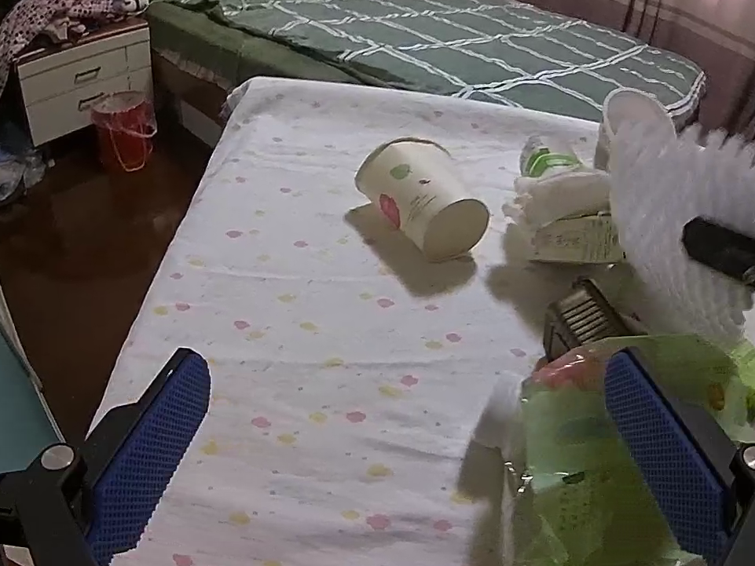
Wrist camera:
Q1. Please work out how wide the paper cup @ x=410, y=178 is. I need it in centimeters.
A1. 6.3 cm

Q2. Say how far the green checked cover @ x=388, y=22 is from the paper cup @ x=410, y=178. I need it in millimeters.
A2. 1475 mm

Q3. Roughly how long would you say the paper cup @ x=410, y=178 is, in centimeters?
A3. 10.4 cm

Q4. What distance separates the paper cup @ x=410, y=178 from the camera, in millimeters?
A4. 346 mm

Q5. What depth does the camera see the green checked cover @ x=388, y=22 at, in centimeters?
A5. 164.7 cm

